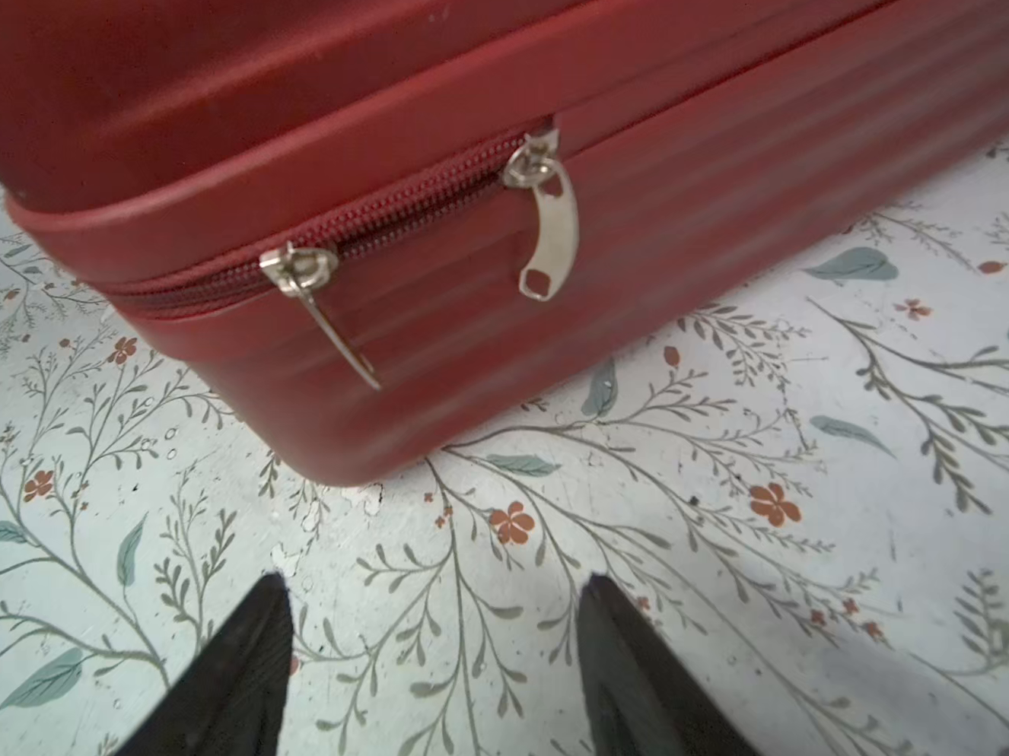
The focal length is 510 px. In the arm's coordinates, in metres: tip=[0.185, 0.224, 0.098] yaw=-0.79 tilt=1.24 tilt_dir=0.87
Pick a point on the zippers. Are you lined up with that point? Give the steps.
Zippers: at (405, 206)
Where the gripper would land if lowered vertically: (506, 703)
Gap right in the image ≈ 0.003 m
Gap up in the image ≈ 0.060 m
Image right, in the arm's axes = (cos(yaw), sin(yaw)) = (cos(-0.79), sin(-0.79)) = (0.704, -0.710)
Image up, in the arm's axes = (-sin(yaw), cos(yaw)) = (0.710, 0.704)
Move = gap right * image right + gap up * image up = 0.003 * (0.704, -0.710) + 0.060 * (0.710, 0.704) = (0.045, 0.040) m
New position = tip + move = (0.185, 0.224) + (0.045, 0.040) = (0.230, 0.264) m
Distance to move = sqrt(0.045^2 + 0.040^2) = 0.060 m
Lined up (within 0.02 m)? 0.060 >= 0.02, so no
